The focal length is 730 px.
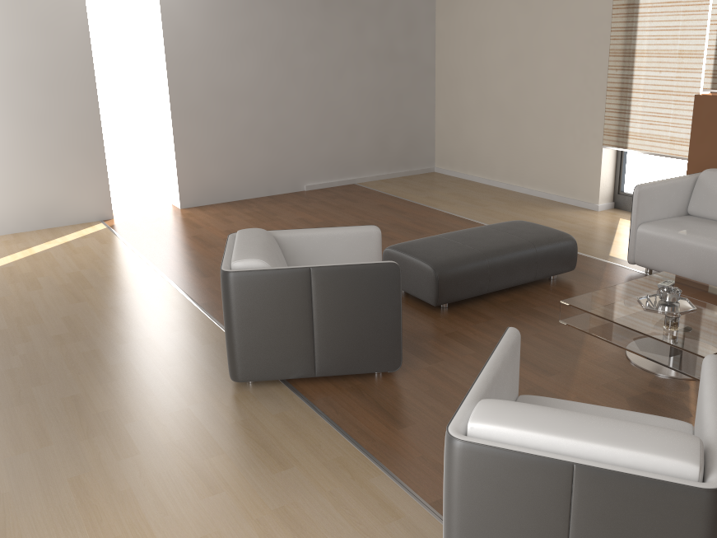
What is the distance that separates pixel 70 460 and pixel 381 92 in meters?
6.45

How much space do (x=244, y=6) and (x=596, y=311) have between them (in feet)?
17.5

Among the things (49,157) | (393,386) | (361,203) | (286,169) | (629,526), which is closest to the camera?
(629,526)

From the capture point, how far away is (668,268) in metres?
5.16

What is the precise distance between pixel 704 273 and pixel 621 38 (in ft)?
8.97

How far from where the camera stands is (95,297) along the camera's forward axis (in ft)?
17.3

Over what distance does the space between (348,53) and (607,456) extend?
280 inches

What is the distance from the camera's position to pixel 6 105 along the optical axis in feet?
22.0

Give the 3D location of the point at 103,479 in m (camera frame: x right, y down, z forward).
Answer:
(-1.08, 0.89, 3.11)

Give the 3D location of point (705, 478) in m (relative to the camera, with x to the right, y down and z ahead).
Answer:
(0.92, 0.55, 1.94)

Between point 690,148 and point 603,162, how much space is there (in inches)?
41.6

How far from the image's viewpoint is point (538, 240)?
16.9ft

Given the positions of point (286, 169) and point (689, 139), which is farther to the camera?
point (286, 169)

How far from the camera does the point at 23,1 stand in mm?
6566

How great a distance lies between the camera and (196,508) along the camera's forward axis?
9.52 ft

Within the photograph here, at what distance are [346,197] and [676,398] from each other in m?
5.05

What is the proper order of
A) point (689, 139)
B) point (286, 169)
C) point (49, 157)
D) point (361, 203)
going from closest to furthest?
point (689, 139) < point (49, 157) < point (361, 203) < point (286, 169)

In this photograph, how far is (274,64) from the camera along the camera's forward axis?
26.1 ft

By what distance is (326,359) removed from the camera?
12.5 ft

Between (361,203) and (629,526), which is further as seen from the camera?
(361,203)

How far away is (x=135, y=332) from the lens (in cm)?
462

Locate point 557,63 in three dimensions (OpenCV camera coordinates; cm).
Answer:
(202, -209, 736)

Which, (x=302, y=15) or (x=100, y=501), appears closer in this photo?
(x=100, y=501)
